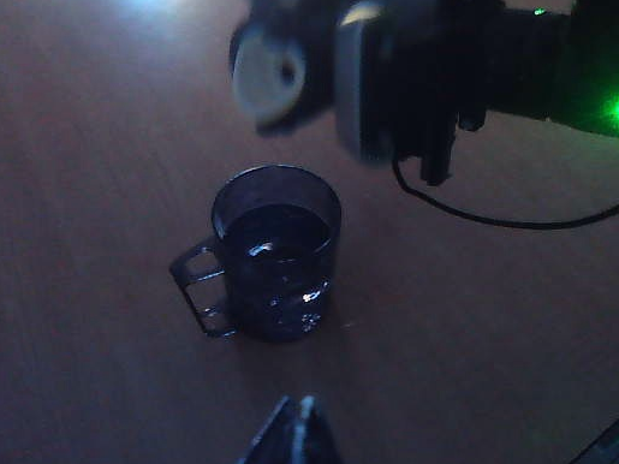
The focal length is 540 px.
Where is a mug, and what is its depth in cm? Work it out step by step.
Position in the image: (274, 237)
Endpoints: (242, 330), (267, 166)
Apparent size = √((267 - 242)² + (330 - 166)²) = 166 px
True size ≈ 11.0 cm
Distance from the camera = focal length × true size / apparent size = 540 × 11.0 / 166 = 35.8 cm
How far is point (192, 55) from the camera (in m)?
0.553
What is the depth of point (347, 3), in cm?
27.1
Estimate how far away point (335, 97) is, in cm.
28.3
